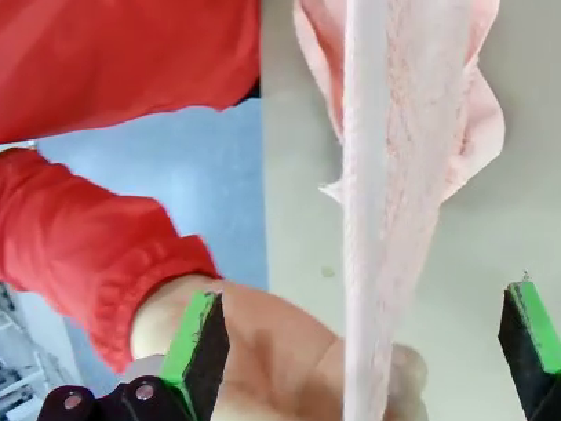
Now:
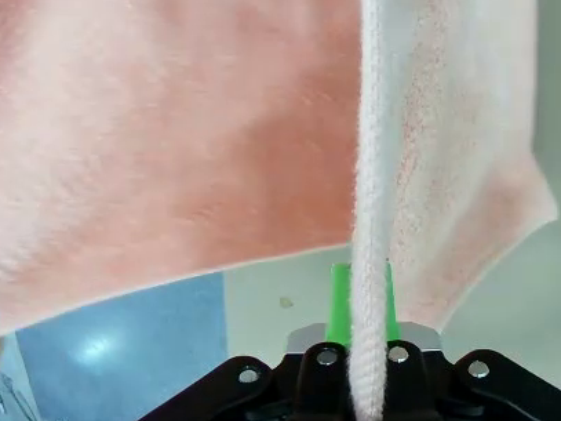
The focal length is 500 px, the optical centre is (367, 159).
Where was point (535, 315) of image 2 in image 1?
out of view
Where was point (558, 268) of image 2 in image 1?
out of view
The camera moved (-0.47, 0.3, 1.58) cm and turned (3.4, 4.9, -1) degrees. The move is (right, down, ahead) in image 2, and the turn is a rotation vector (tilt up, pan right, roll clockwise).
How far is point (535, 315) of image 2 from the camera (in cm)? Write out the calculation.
Same point in image 1: out of view, so can't triangulate
Depth by eye ≈ 50.3 cm
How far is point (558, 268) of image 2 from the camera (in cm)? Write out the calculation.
Same point in image 1: out of view, so can't triangulate
Depth by eye ≈ 48.7 cm
